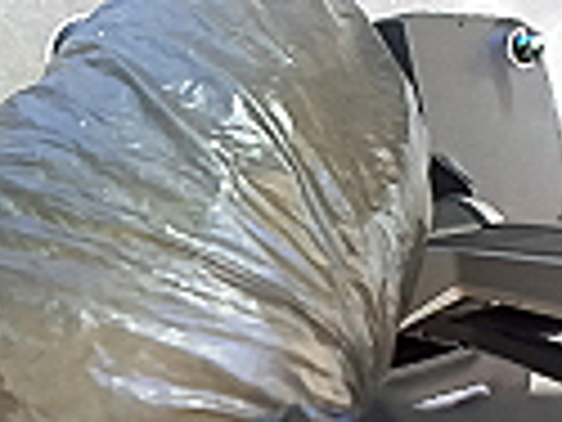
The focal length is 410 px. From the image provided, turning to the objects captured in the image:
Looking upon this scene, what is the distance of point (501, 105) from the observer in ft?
1.87

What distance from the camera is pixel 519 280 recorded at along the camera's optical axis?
0.918 feet

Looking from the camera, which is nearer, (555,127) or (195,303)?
(195,303)

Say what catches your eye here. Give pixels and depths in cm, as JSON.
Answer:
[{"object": "trash bag", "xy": [168, 213], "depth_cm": 13.8}]

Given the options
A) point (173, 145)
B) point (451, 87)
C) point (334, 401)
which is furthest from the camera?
point (451, 87)

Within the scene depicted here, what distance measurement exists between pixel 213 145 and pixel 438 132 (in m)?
0.46

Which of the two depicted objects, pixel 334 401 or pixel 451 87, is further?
pixel 451 87

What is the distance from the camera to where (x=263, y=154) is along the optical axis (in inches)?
5.22

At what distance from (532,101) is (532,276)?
426mm

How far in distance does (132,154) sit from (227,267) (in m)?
0.06

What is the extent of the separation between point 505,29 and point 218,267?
2.030ft

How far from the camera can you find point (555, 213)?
60.2 centimetres

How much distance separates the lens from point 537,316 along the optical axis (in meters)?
0.28

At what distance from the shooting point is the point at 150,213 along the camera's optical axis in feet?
0.45

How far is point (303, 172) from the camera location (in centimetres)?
13.8

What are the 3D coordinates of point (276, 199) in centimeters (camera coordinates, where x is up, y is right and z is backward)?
(0.4, -0.2, -12.9)

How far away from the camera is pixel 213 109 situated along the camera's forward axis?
0.15m

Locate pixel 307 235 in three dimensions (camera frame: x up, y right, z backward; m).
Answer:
(-0.008, 0.008, -0.130)
